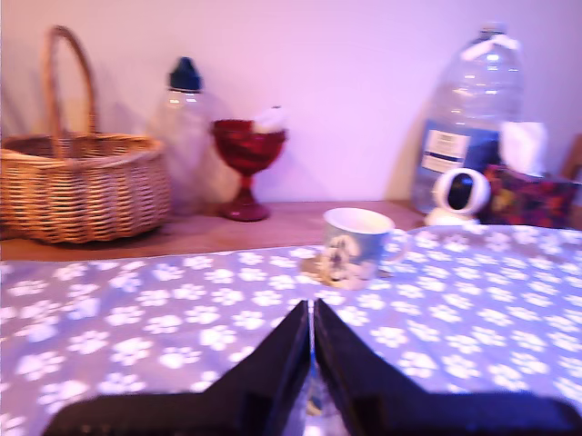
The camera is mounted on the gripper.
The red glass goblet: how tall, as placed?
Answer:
It's 14.5 centimetres tall.
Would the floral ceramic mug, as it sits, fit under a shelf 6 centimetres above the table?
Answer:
No.
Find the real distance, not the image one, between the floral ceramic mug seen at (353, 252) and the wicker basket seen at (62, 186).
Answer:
It's about 35.2 centimetres.
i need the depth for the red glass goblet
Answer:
The red glass goblet sits about 63.5 centimetres away.
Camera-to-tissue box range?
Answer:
Approximately 64.2 centimetres.
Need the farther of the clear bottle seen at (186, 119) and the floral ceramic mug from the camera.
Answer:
The clear bottle.
